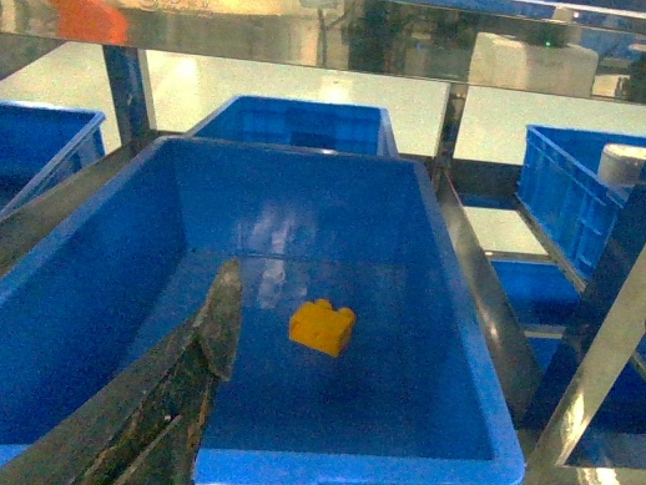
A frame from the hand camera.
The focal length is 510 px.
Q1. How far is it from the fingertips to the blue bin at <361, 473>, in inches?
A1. 8.1 inches

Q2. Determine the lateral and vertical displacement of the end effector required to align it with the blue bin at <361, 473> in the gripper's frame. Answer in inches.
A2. left: 1.1 inches; down: 7.3 inches

